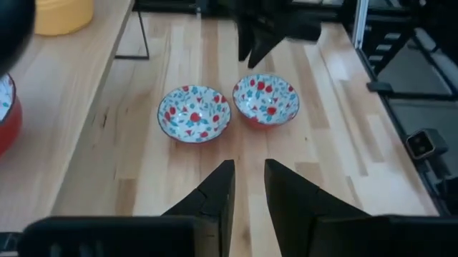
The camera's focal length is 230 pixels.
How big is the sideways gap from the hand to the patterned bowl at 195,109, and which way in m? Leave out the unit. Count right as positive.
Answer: -0.078
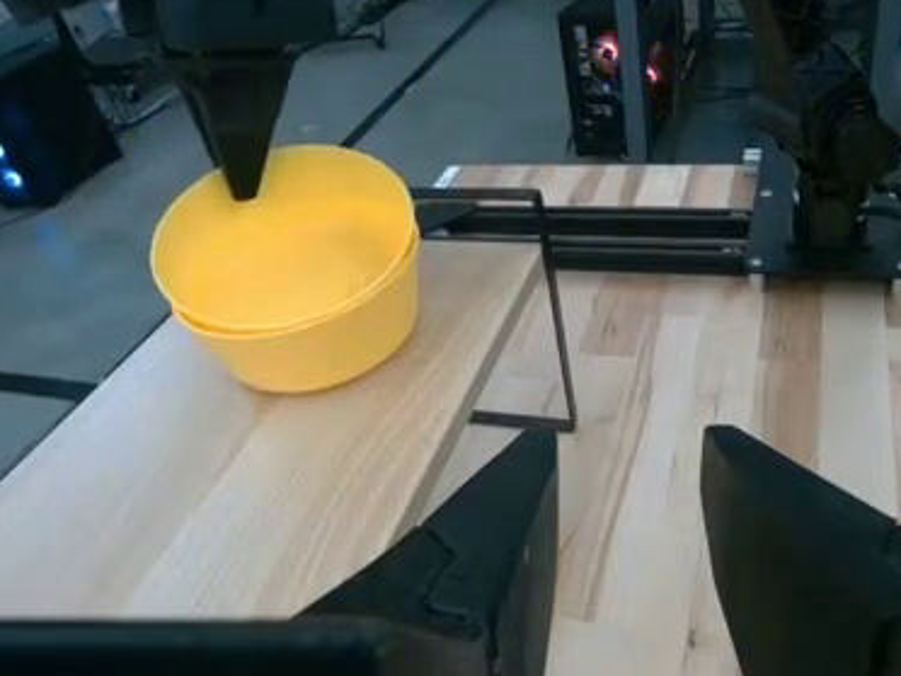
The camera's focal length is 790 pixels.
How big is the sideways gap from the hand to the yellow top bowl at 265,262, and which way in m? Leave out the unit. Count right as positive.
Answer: -0.158
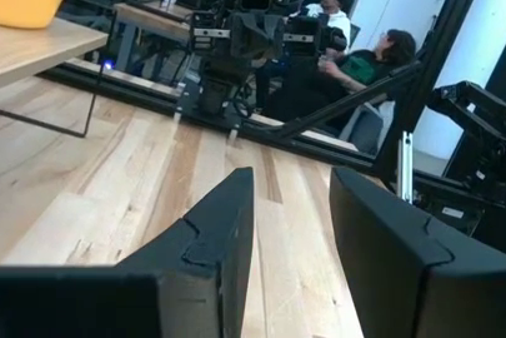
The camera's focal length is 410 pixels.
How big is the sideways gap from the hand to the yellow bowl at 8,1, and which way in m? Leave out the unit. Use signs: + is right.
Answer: -0.244
